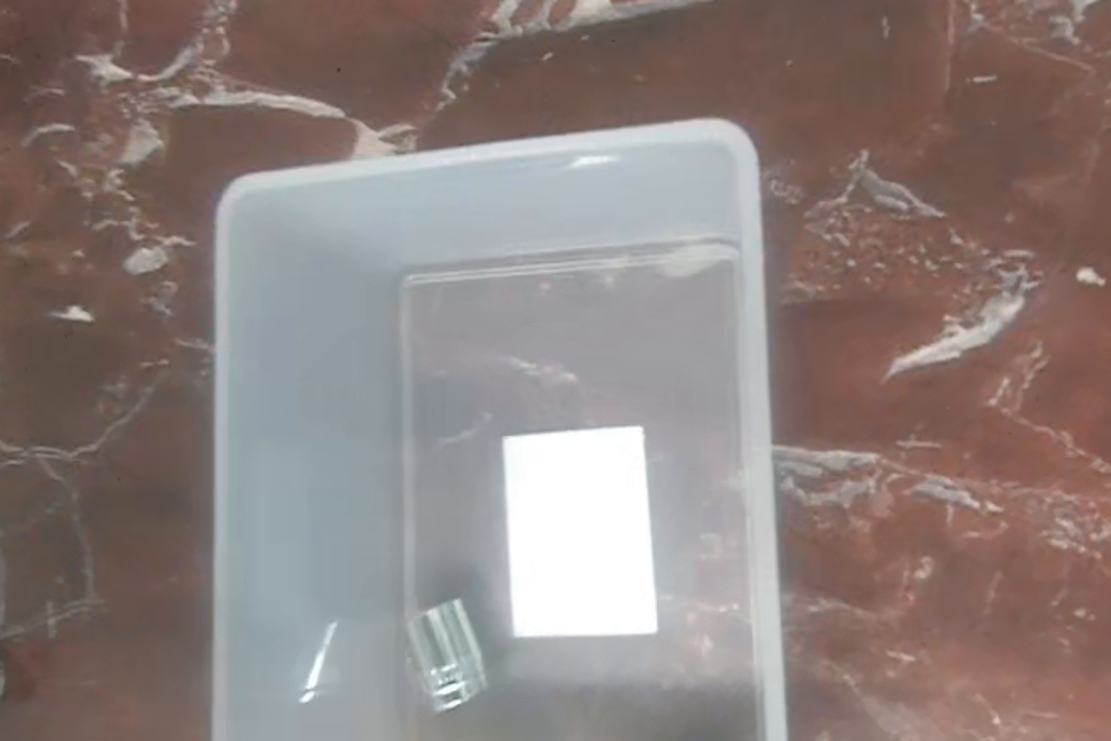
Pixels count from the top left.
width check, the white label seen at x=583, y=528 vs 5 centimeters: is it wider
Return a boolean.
False
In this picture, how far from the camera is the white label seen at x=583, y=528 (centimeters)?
27.4 centimeters.
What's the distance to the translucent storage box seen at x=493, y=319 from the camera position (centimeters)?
28.7 centimeters.
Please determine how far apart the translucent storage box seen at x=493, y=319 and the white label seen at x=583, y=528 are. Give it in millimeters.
54 millimeters.
